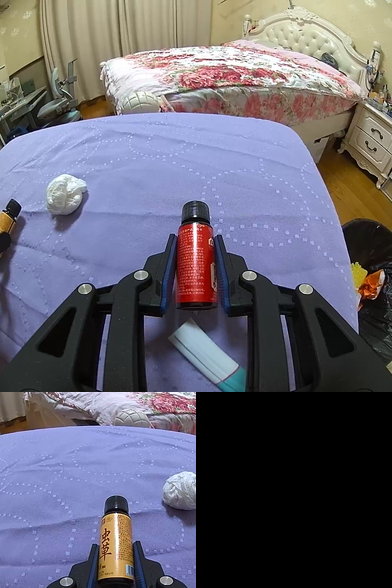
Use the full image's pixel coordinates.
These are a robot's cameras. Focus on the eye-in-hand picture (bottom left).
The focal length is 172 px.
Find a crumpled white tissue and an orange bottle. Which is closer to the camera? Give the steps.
Crumpled white tissue: at (183, 491), depth ~ 15.6 cm
Orange bottle: at (116, 550), depth ~ 10.5 cm
Compare the depths: 10.5 < 15.6
Answer: orange bottle
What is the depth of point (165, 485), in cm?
17.5
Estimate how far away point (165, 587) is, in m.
0.072
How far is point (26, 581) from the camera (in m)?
0.113
